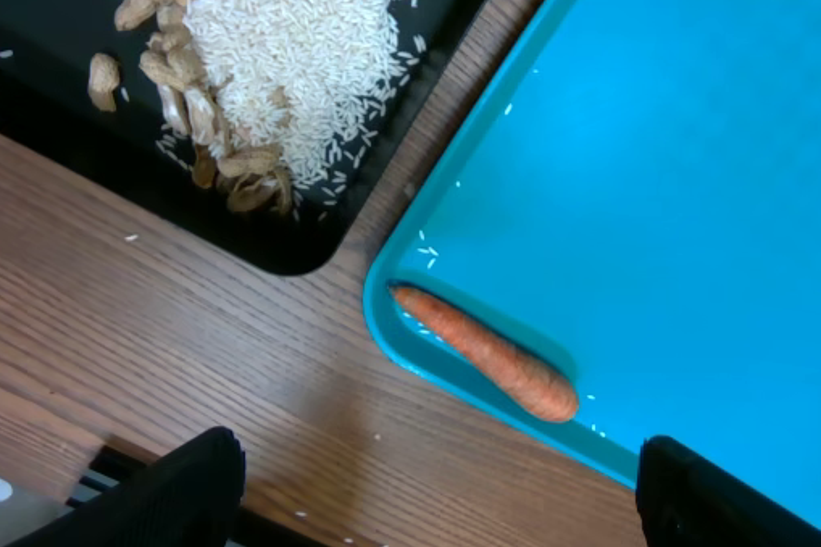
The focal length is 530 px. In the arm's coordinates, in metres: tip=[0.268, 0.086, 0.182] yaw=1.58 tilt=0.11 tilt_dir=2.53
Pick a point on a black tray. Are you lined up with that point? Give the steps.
Black tray: pixel (44, 18)
Spot straight below the gripper: (418, 209)
Gap right in the image: about -0.165 m
Gap up in the image: about 0.087 m
Image right, in the arm's axes = (cos(yaw), sin(yaw)) = (cos(1.58), sin(1.58)) = (-0.009, 1.000)
Image up, in the arm's axes = (-sin(yaw), cos(yaw)) = (-1.000, -0.009)
Move = gap right * image right + gap up * image up = -0.165 * (-0.009, 1.000) + 0.087 * (-1.000, -0.009) = (-0.086, -0.166) m
Target = tip + move = (0.268, 0.086) + (-0.086, -0.166) = (0.182, -0.080) m
Length of the move = sqrt((-0.086)^2 + (-0.166)^2) = 0.187 m
Lined up (within 0.02 m)? 0.187 >= 0.02, so no
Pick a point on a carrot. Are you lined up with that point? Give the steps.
Carrot: pixel (525, 376)
Spot straight below the gripper: (418, 209)
Gap right in the image: about 0.057 m
Gap up in the image: about -0.091 m
Image right, in the arm's axes = (cos(yaw), sin(yaw)) = (cos(1.58), sin(1.58)) = (-0.009, 1.000)
Image up, in the arm's axes = (-sin(yaw), cos(yaw)) = (-1.000, -0.009)
Move = gap right * image right + gap up * image up = 0.057 * (-0.009, 1.000) + (-0.091) * (-1.000, -0.009) = (0.090, 0.058) m
Target = tip + move = (0.268, 0.086) + (0.090, 0.058) = (0.358, 0.144) m
Length of the move = sqrt(0.090^2 + 0.058^2) = 0.107 m
Lined up (within 0.02 m)? 0.107 >= 0.02, so no
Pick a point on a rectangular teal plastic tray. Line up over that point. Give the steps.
Rectangular teal plastic tray: pixel (683, 213)
Spot straight below the gripper: (418, 209)
Gap right in the image: about 0.142 m
Gap up in the image: about -0.004 m
Image right, in the arm's axes = (cos(yaw), sin(yaw)) = (cos(1.58), sin(1.58)) = (-0.009, 1.000)
Image up, in the arm's axes = (-sin(yaw), cos(yaw)) = (-1.000, -0.009)
Move = gap right * image right + gap up * image up = 0.142 * (-0.009, 1.000) + (-0.004) * (-1.000, -0.009) = (0.003, 0.142) m
Target = tip + move = (0.268, 0.086) + (0.003, 0.142) = (0.271, 0.228) m
Length of the move = sqrt(0.003^2 + 0.142^2) = 0.142 m
Lined up before moving (within 0.02 m)? 0.142 >= 0.02, so no
